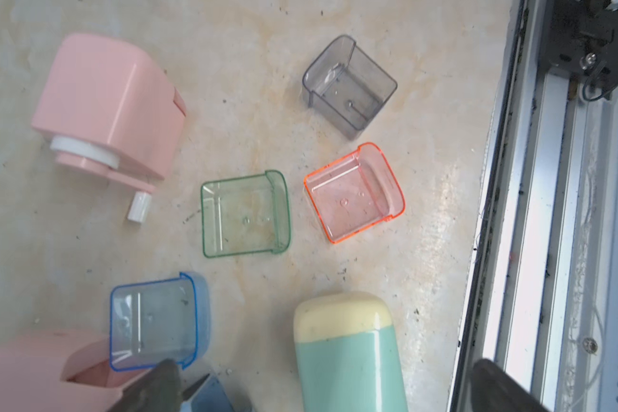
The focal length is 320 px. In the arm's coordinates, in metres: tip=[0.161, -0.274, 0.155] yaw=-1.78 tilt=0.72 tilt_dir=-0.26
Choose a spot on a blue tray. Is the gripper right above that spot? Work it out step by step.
Blue tray: at (154, 320)
Where the gripper would land: (310, 330)
Gap right in the image ≈ -0.108 m
Gap up in the image ≈ -0.002 m
Image right, in the arm's axes = (cos(yaw), sin(yaw)) = (cos(-1.78), sin(-1.78)) = (-0.208, -0.978)
Image up, in the arm's axes = (-sin(yaw), cos(yaw)) = (0.978, -0.208)
Move = gap right × image right + gap up × image up = -0.108 × (-0.208, -0.978) + (-0.002) × (0.978, -0.208) = (0.021, 0.106) m
Target = tip + move = (0.161, -0.274) + (0.021, 0.106) = (0.182, -0.168) m
Distance to move = √(0.021² + 0.106²) = 0.108 m
Lined up (within 0.02 m)? 0.108 ≥ 0.02, so no
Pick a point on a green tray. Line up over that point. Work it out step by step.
Green tray: at (244, 214)
Where the gripper would land: (310, 330)
Gap right in the image ≈ -0.049 m
Gap up in the image ≈ 0.068 m
Image right, in the arm's axes = (cos(yaw), sin(yaw)) = (cos(-1.78), sin(-1.78)) = (-0.208, -0.978)
Image up, in the arm's axes = (-sin(yaw), cos(yaw)) = (0.978, -0.208)
Move = gap right × image right + gap up × image up = -0.049 × (-0.208, -0.978) + 0.068 × (0.978, -0.208) = (0.077, 0.034) m
Target = tip + move = (0.161, -0.274) + (0.077, 0.034) = (0.238, -0.240) m
Distance to move = √(0.077² + 0.034²) = 0.084 m
Lined up before moving (within 0.02 m)? 0.084 ≥ 0.02, so no
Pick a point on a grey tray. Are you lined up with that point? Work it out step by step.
Grey tray: at (346, 87)
Where the gripper would land: (310, 330)
Gap right in the image ≈ 0.032 m
Gap up in the image ≈ 0.167 m
Image right, in the arm's axes = (cos(yaw), sin(yaw)) = (cos(-1.78), sin(-1.78)) = (-0.208, -0.978)
Image up, in the arm's axes = (-sin(yaw), cos(yaw)) = (0.978, -0.208)
Move = gap right × image right + gap up × image up = 0.032 × (-0.208, -0.978) + 0.167 × (0.978, -0.208) = (0.157, -0.066) m
Target = tip + move = (0.161, -0.274) + (0.157, -0.066) = (0.318, -0.340) m
Distance to move = √(0.157² + (-0.066)²) = 0.170 m
Lined up (within 0.02 m)? 0.170 ≥ 0.02, so no
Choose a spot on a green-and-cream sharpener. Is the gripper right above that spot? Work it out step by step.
Green-and-cream sharpener: at (346, 380)
Where the gripper would land: (310, 330)
Gap right in the image ≈ 0.018 m
Gap up in the image ≈ -0.021 m
Image right, in the arm's axes = (cos(yaw), sin(yaw)) = (cos(-1.78), sin(-1.78)) = (-0.208, -0.978)
Image up, in the arm's axes = (-sin(yaw), cos(yaw)) = (0.978, -0.208)
Move = gap right × image right + gap up × image up = 0.018 × (-0.208, -0.978) + (-0.021) × (0.978, -0.208) = (-0.024, -0.013) m
Target = tip + move = (0.161, -0.274) + (-0.024, -0.013) = (0.137, -0.287) m
Distance to move = √((-0.024)² + (-0.013)²) = 0.027 m
Lined up (within 0.02 m)? 0.027 ≥ 0.02, so no
